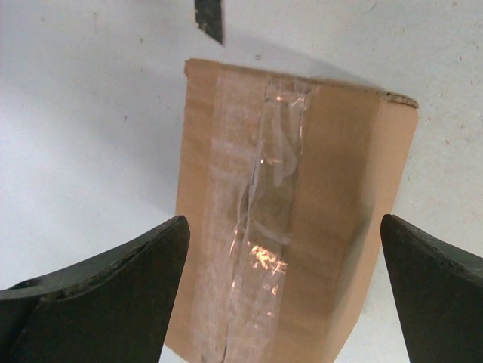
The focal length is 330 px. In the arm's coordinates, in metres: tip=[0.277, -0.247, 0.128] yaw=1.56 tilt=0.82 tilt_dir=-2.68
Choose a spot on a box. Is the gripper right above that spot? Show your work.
Box: pixel (297, 141)
Spot straight below the gripper: (284, 220)
Error right in the picture: about 0.009 m
Error up in the picture: about 0.036 m
Picture right, in the arm's axes = (cos(yaw), sin(yaw)) = (cos(1.56), sin(1.56)) = (0.011, 1.000)
Picture up, in the arm's axes = (-sin(yaw), cos(yaw)) = (-1.000, 0.011)
Move = error right * picture right + error up * picture up = 0.009 * (0.011, 1.000) + 0.036 * (-1.000, 0.011) = (-0.036, 0.009) m
Target = tip + move = (0.277, -0.247) + (-0.036, 0.009) = (0.241, -0.238) m
Distance to move = sqrt((-0.036)^2 + 0.009^2) = 0.037 m
Lined up (within 0.02 m)? 0.037 >= 0.02, so no
